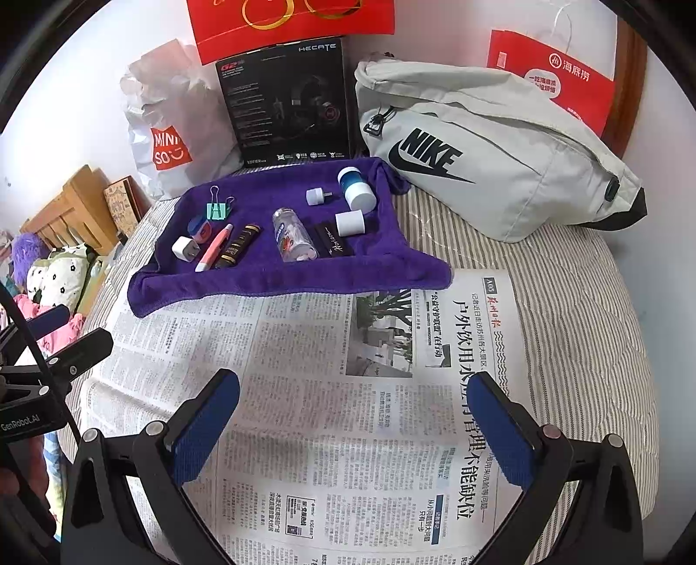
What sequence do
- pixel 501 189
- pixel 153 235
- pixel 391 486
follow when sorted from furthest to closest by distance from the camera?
1. pixel 153 235
2. pixel 501 189
3. pixel 391 486

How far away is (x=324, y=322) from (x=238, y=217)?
0.227 m

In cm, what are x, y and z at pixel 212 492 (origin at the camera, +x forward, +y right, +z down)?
(16.3, -12.5, 17.3)

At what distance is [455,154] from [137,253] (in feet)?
1.732

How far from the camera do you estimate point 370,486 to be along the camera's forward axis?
17.1 centimetres

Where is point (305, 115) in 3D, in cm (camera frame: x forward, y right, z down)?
(36.2, -8.0, -29.7)

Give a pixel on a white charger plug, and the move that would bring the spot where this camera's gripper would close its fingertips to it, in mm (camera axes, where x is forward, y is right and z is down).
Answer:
(184, 249), offset (176, -230, -100)

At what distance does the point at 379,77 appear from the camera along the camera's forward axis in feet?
0.891

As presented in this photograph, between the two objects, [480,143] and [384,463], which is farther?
[480,143]

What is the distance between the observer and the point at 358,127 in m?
0.401

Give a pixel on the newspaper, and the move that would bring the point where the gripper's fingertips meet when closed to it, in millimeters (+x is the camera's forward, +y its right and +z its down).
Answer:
(348, 413), offset (83, -6, 63)

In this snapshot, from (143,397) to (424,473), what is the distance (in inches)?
11.66

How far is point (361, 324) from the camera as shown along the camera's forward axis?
26.0 centimetres

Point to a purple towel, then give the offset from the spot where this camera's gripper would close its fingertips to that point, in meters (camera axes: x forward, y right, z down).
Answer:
(269,280), offset (0.141, -0.089, -0.053)

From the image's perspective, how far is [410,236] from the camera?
1.066 feet

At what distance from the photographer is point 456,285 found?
27.2cm

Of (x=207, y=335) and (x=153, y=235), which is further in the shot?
(x=153, y=235)

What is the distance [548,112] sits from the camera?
17.7 centimetres

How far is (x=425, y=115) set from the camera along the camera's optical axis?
0.297 metres

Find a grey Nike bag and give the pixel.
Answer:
(479,152)

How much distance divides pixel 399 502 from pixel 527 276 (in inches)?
11.21

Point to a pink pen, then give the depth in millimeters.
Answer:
(213,247), 316 millimeters

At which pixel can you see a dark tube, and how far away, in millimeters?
(239, 246), 314 millimeters
